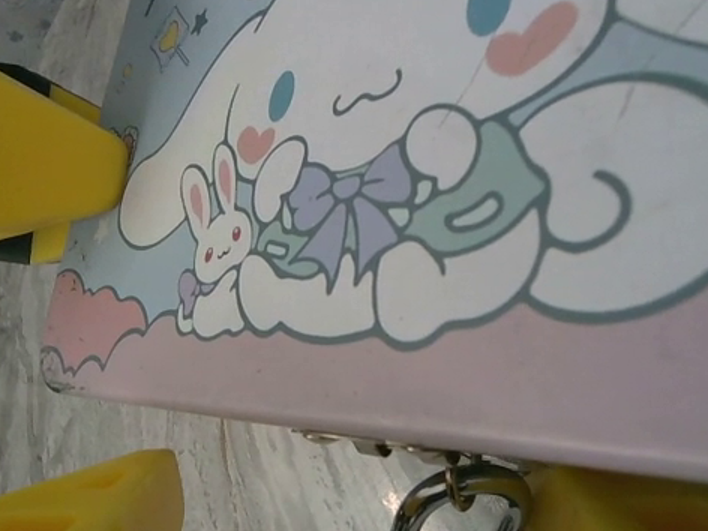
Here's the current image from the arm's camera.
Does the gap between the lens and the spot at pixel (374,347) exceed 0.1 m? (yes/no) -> No.
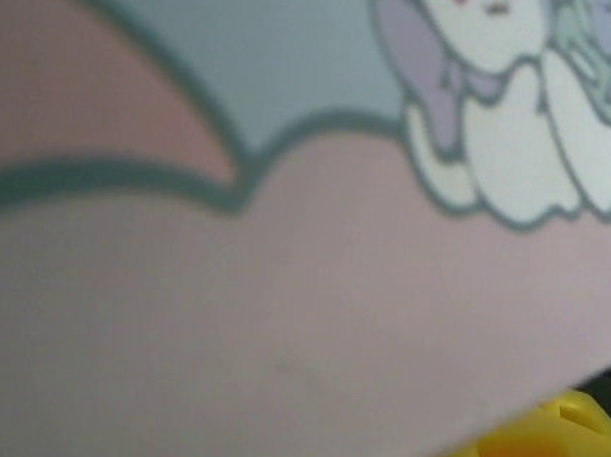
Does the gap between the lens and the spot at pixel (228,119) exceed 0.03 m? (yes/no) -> Yes.
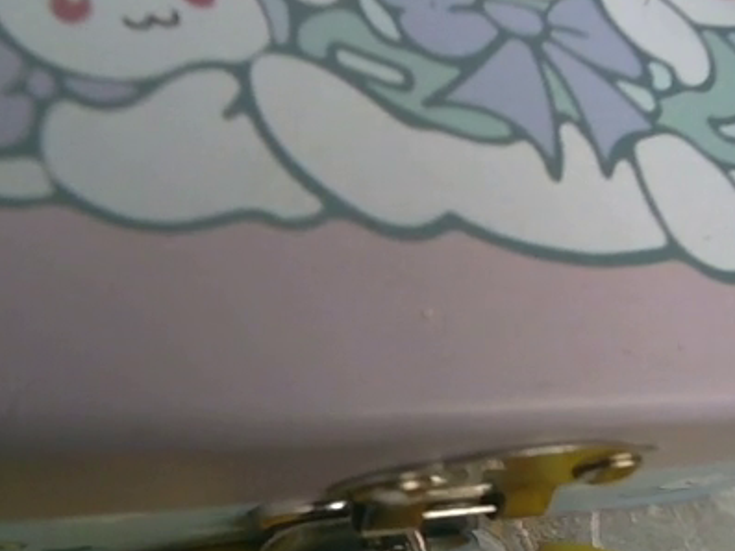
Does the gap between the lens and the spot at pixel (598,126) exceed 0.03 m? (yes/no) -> Yes.
